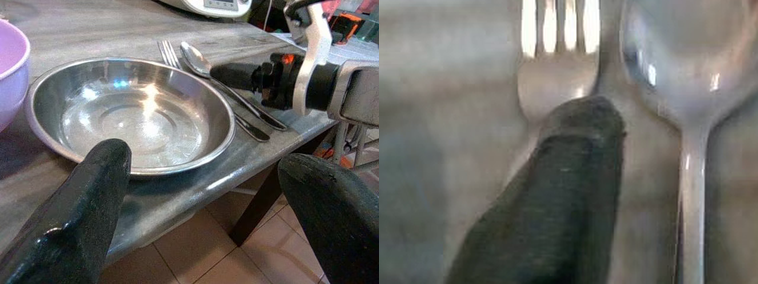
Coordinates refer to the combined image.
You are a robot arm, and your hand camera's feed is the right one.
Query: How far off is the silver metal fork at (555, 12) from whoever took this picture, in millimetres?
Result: The depth is 157 millimetres.
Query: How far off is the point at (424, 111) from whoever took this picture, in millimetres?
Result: The depth is 148 millimetres.
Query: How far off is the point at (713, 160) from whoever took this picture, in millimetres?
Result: The depth is 113 millimetres.
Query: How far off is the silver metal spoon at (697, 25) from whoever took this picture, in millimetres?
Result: The depth is 136 millimetres.
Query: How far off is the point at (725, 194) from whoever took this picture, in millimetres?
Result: The depth is 107 millimetres.
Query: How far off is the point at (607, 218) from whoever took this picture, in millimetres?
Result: The depth is 90 millimetres.
